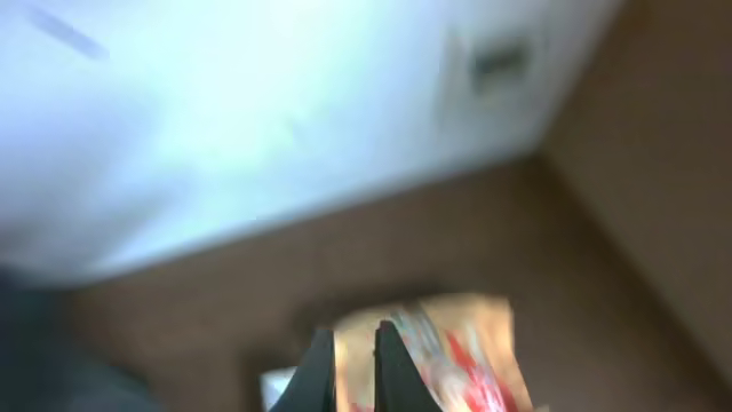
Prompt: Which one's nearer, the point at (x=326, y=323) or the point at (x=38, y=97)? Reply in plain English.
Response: The point at (x=38, y=97) is closer to the camera.

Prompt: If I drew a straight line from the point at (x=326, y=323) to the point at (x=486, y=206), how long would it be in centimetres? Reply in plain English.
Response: About 30.8 centimeters apart.

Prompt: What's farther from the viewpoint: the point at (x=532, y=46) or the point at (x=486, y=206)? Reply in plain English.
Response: The point at (x=486, y=206), I'd say.

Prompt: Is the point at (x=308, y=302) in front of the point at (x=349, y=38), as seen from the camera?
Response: No

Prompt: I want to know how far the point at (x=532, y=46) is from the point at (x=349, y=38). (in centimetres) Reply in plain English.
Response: Roughly 24.5 centimeters.

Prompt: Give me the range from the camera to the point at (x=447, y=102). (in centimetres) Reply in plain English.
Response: 48.8 centimeters.

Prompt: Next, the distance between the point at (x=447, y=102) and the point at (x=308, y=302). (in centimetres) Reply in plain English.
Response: I get 32.7 centimeters.

